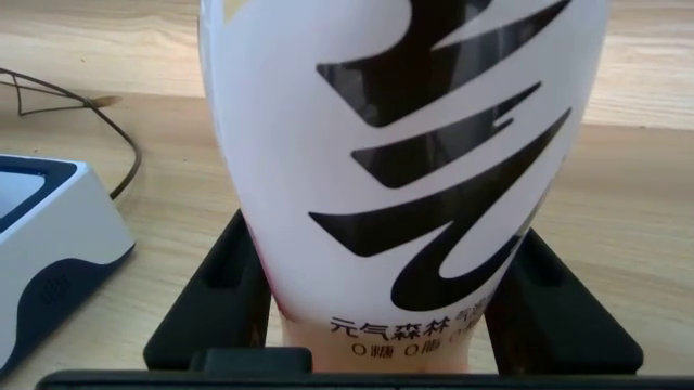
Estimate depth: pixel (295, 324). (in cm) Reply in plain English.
The range from the camera to pixel (295, 324) is 8.5 centimeters.
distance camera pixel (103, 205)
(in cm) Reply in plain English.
From the viewpoint of this photo, pixel (103, 205) is 20.8 centimeters away.
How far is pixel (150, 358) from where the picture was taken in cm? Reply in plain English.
Relative to the camera, pixel (150, 358) sits at a depth of 6.6 centimeters.
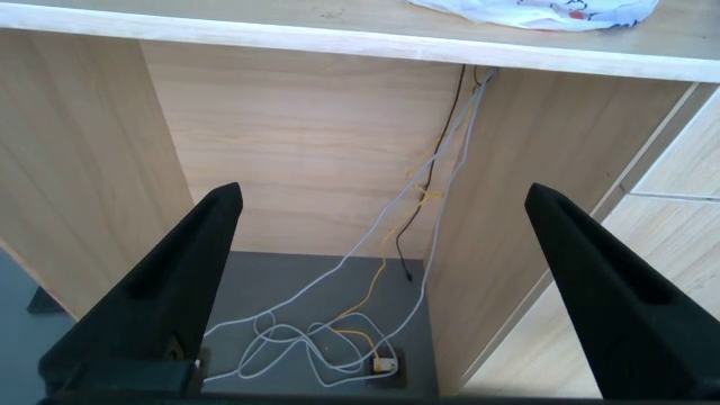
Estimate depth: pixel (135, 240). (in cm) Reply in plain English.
The range from the camera to pixel (135, 240) is 80.0 centimeters.
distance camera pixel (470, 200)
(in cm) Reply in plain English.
From the viewpoint of this photo, pixel (470, 200) is 88.8 centimeters away.
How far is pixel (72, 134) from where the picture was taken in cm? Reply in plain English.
Relative to the camera, pixel (72, 134) sits at a depth of 60.4 centimeters.
